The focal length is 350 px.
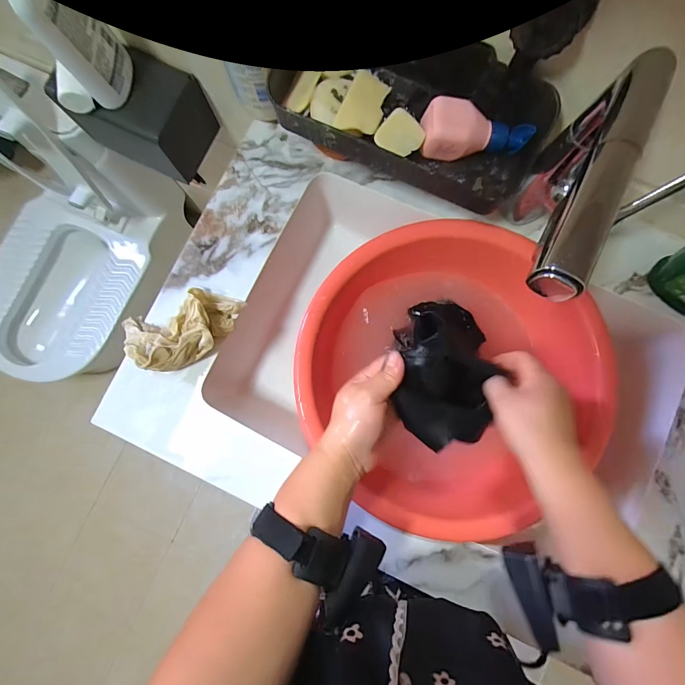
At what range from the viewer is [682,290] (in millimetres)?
380

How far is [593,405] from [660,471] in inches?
4.01

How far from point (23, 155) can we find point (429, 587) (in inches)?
53.85

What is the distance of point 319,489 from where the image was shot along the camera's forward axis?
0.290 metres

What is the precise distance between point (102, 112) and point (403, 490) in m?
0.674

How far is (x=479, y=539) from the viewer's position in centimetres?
38.9

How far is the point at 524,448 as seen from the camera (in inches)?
11.84

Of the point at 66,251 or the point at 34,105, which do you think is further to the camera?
the point at 66,251

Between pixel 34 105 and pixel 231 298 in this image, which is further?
pixel 34 105

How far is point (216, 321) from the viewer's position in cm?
40.1

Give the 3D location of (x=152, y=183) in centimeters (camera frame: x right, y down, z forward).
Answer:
(-51.8, -43.5, 95.7)

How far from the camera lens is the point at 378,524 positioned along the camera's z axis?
0.389 metres

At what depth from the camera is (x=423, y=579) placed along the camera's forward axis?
1.254 feet

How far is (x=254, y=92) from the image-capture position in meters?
0.381

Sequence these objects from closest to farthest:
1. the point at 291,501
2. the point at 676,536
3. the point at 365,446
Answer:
the point at 291,501 < the point at 365,446 < the point at 676,536

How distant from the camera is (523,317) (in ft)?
1.488

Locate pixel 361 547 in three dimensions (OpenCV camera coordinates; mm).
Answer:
(17, 178, 304)

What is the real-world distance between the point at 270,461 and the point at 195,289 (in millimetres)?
223

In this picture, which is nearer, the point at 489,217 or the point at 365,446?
the point at 365,446

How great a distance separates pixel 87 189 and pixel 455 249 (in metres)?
0.823

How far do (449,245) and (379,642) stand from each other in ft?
1.330

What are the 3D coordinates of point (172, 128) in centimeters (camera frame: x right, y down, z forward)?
(-25.9, -32.5, 53.4)

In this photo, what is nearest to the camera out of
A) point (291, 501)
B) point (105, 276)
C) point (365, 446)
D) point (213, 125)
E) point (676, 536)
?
point (291, 501)
